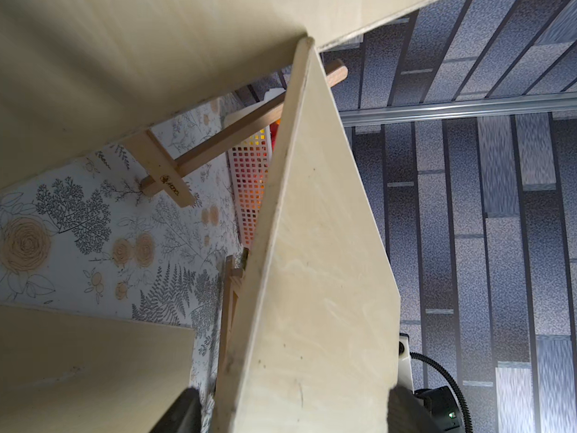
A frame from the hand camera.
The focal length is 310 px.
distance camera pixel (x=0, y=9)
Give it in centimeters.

9.4 centimeters.

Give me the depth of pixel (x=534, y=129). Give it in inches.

33.4 inches.

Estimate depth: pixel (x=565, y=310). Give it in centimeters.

78.4 centimeters.

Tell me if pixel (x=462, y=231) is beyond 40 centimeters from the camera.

Yes.

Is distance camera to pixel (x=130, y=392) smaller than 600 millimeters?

Yes.

